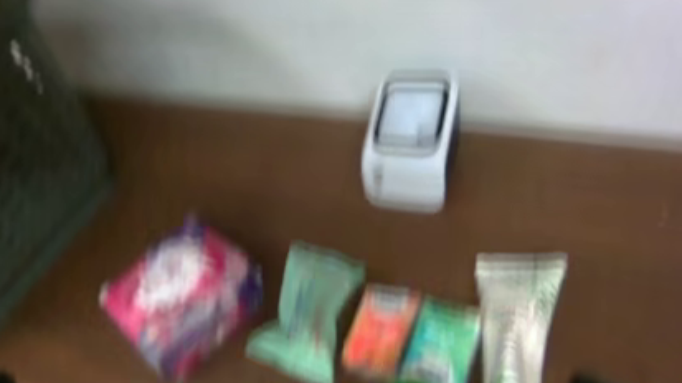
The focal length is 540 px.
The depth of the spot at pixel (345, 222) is 24.0 in.
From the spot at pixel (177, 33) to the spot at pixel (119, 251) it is 12.8 in.
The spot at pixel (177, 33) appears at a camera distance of 29.9 in.
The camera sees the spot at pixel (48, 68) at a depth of 23.4 in.
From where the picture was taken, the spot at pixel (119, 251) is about 26.0 in away.
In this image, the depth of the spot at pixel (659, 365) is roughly 17.4 in.
